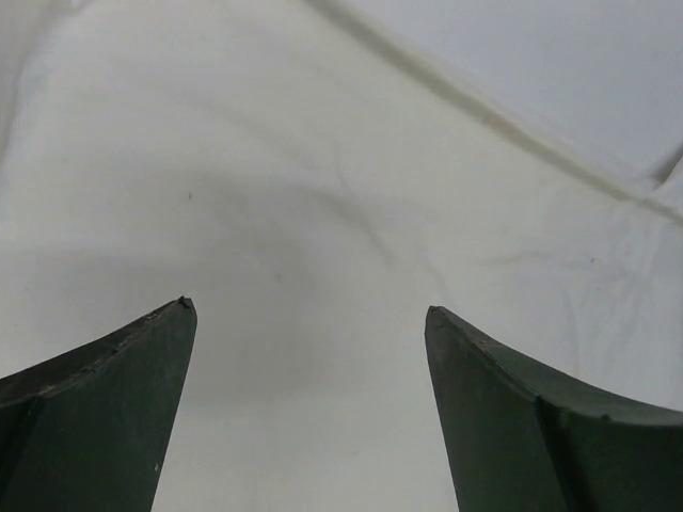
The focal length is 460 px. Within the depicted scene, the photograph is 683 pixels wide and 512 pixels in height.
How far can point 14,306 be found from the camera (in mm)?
207

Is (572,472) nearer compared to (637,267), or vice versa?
(572,472)

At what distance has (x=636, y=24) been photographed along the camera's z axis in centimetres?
33.8

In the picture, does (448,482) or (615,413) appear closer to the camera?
(615,413)

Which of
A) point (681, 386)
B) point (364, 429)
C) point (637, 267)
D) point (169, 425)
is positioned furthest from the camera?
point (681, 386)

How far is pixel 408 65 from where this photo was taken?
0.894 ft

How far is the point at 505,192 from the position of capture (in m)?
0.308

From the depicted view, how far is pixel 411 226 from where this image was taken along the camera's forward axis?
0.929ft

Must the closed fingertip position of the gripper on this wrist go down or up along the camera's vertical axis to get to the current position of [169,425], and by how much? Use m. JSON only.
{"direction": "down", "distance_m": 0.030}

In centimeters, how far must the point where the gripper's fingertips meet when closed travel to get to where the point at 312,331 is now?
11.9

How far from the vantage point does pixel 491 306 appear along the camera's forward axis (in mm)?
312

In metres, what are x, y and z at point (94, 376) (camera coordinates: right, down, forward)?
(-0.048, 0.023, 0.087)

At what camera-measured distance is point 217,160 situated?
23.6 cm

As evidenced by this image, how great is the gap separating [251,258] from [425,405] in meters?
0.150

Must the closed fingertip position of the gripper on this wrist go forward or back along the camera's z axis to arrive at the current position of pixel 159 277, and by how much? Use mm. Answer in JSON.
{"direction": "forward", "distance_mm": 81}

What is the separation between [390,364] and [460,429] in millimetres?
175

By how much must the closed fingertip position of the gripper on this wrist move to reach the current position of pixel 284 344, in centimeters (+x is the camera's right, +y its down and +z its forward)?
(-2.1, 3.1, 11.0)

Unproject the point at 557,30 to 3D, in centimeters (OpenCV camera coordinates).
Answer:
(14.3, -15.0, 31.2)

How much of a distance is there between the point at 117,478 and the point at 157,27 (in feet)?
0.672

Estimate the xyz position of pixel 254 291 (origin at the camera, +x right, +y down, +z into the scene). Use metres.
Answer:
(-0.048, 0.019, 0.250)

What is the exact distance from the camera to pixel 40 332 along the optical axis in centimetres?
21.2

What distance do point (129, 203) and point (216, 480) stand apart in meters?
0.157

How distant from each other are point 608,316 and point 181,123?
0.330 m

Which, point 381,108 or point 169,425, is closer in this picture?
point 169,425

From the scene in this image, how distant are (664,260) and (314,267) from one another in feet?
0.966

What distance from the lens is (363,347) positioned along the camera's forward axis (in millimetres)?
278

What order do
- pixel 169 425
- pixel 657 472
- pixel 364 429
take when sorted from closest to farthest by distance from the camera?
1. pixel 657 472
2. pixel 169 425
3. pixel 364 429
